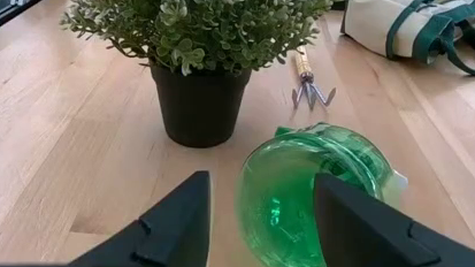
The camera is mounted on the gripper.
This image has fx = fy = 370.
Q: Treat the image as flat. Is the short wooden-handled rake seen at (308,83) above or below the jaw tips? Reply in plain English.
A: The short wooden-handled rake seen at (308,83) appears above the jaw tips in the image.
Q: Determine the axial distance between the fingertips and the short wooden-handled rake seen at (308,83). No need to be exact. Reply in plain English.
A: In the gripper's forward direction, the gap from the tips to the short wooden-handled rake seen at (308,83) measures 33 centimetres.
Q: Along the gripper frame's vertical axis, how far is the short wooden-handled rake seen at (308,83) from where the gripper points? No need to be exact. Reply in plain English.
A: The up/down move of the end effector in its own frame that lines it up with the short wooden-handled rake seen at (308,83) is 5 centimetres down.
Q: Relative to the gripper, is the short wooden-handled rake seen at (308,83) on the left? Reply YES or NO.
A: NO
